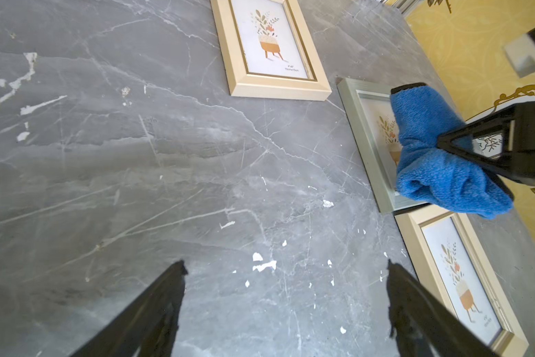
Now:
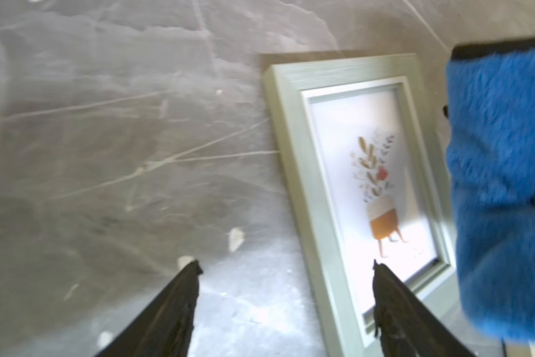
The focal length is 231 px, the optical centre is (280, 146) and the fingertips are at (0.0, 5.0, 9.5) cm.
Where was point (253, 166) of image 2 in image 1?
[191, 228]
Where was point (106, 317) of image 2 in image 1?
out of view
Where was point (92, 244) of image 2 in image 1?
[56, 314]
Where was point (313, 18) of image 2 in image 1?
[233, 111]
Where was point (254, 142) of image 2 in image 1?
[191, 209]
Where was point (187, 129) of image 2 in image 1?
[135, 209]
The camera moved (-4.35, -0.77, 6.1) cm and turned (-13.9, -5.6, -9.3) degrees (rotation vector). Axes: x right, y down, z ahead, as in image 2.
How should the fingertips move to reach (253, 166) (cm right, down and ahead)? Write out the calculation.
In image 1: (191, 228)
Lens distortion: small
Without the rotation = (191, 228) rotated by (13.9, 5.6, 9.3) degrees = (213, 155)
Parallax in x = 213 − 253 = -40 px
Pixels from centre = 213 − 280 = -67 px
Depth = (focal length × move right − pixels from centre × move ahead) ÷ parallax = (231 × (-4.35) − (-67) × 6.1) ÷ (-40) = (-1004.85 − (-408.7)) ÷ (-40) = -596.15 ÷ (-40) = 14.9 cm
Right of the camera = (x − centre x) × depth ÷ focal length = (253 − 280) × 14.9 ÷ 231 = -1.7 cm
Down from the camera = (y − centre y) × depth ÷ focal length = (166 − 146) × 14.9 ÷ 231 = 1.3 cm
Offset = (right, down, depth) − fingertips = (-1.7, 1.3, 14.9) − (0.0, 5.0, 9.5) = (-1.7, -3.7, 5.4) cm
If I closed now, would that point be between the fingertips? no
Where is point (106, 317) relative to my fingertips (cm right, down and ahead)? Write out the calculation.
In image 1: out of view, so can't triangulate
Depth ≈ 11.1 cm
Right of the camera ≈ -8.4 cm
Down from the camera ≈ 7.7 cm
Offset = (right, down, depth) − fingertips = (-8.4, 7.7, 11.1) − (0.0, 5.0, 9.5) = (-8.4, 2.7, 1.6) cm
If I closed now, would that point be between the fingertips? no
